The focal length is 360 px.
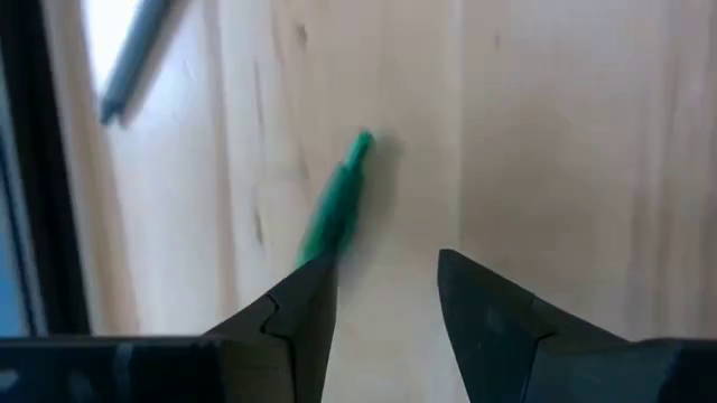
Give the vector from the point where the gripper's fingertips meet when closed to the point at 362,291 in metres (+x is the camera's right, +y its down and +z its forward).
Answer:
(-0.010, 0.012, 0.022)

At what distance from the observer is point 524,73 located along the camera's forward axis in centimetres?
10.3

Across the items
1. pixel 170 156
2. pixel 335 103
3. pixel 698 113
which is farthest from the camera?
pixel 170 156

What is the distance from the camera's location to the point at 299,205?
0.444 feet

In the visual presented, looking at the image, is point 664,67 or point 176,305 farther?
point 176,305

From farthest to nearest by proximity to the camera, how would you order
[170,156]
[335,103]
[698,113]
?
[170,156] → [335,103] → [698,113]

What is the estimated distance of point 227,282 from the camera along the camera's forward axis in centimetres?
15.3

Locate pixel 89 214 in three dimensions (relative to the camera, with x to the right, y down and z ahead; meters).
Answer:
(-0.134, 0.005, 0.178)

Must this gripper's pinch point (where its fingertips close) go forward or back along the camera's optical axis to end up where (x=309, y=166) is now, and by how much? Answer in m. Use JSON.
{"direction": "forward", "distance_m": 0.022}

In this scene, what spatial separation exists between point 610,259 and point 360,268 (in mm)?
77

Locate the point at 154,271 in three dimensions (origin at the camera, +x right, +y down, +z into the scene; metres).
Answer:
(-0.096, 0.031, 0.168)

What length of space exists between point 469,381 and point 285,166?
0.303 feet

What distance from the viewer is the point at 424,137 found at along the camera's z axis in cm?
11.5

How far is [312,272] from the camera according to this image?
0.086 meters

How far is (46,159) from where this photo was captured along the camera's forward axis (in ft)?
0.573

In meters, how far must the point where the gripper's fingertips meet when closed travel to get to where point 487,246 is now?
0.031

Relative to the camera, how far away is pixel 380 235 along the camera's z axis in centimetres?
12.6

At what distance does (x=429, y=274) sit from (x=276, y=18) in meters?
0.104

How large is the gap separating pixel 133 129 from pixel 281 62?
80 millimetres

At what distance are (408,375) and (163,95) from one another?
0.483 ft

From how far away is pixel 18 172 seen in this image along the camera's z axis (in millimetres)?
168

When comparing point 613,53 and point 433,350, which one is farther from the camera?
point 433,350

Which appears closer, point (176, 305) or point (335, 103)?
point (335, 103)

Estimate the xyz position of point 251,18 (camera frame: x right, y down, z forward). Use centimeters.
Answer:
(-3.9, -6.7, 13.0)

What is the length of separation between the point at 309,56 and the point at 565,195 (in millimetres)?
93

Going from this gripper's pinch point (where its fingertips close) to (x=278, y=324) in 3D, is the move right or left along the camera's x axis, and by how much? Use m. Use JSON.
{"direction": "left", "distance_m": 0.024}

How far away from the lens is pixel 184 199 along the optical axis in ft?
0.508
